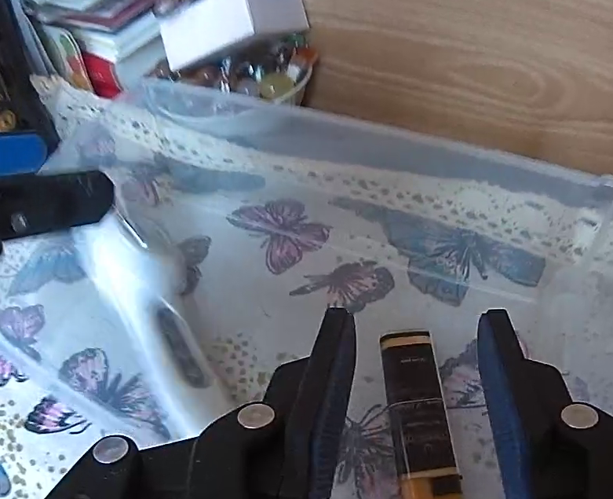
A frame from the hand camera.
How much distance lies between the white box near (234, 18) and pixel (463, 137), point to point?
177 millimetres

Guess how far pixel (218, 81) is from the lens.
294 millimetres

Is pixel (263, 123) out past 150 millimetres from the camera? Reply YES or NO.
YES

Camera-to-white box near (234, 18) range?
260 millimetres

For this photo, is pixel (463, 137) or pixel (585, 134) closer to the camera?
pixel (585, 134)

Need depth of pixel (183, 170) from the camera.
300 millimetres

Compute the depth of pixel (9, 84) in camera coordinates.
277 millimetres

